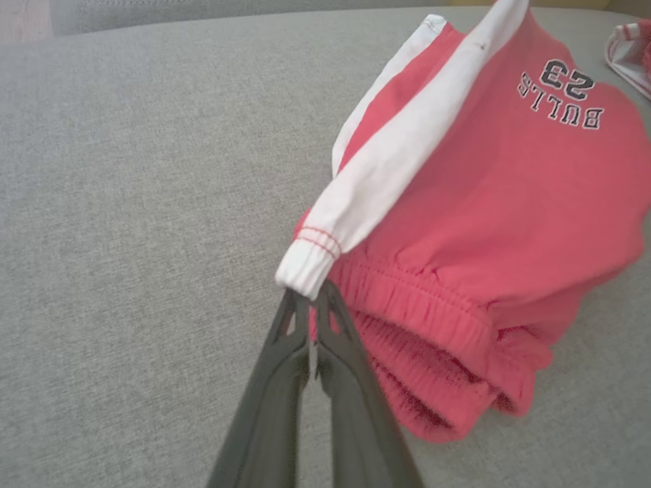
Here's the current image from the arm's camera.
**Question:** Could you check which is nearer to the camera, the surface at [171, 346] or the surface at [372, 160]?
**Answer:** the surface at [372, 160]

**Question:** Depth reading at the surface at [567, 266]? Give it in cm.
**Answer:** 13.6 centimeters

**Question:** Estimate depth: the surface at [425, 373]. Give it in cm.
**Answer:** 12.0 centimeters

**Question:** 30 centimeters: is the surface at [503, 449] farther than that from the camera? Write 1 for yes and 0 for no.
**Answer:** 0

